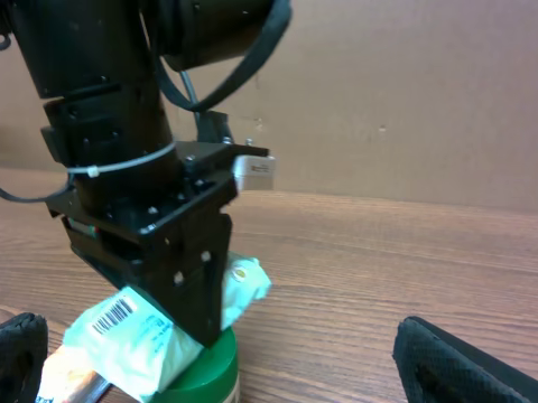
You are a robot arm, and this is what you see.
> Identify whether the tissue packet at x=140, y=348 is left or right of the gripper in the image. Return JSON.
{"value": "left"}
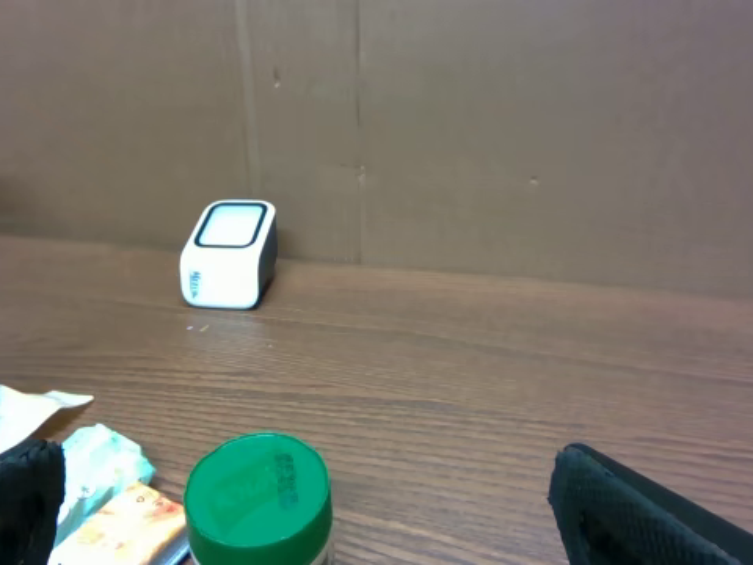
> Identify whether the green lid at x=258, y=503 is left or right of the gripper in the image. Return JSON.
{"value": "left"}
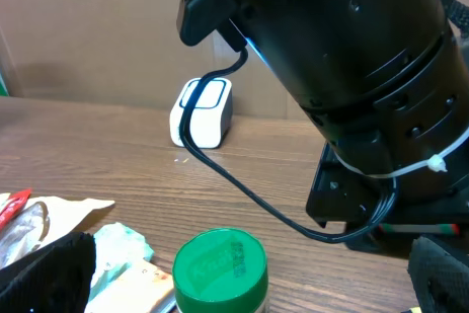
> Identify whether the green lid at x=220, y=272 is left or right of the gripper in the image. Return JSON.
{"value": "left"}
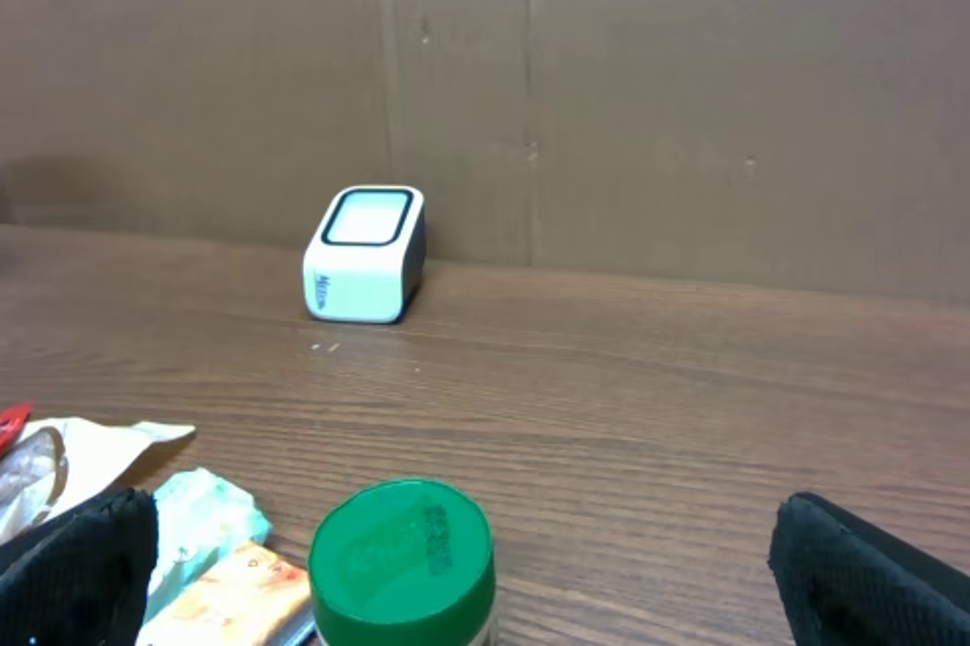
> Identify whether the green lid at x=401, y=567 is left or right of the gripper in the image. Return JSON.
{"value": "left"}
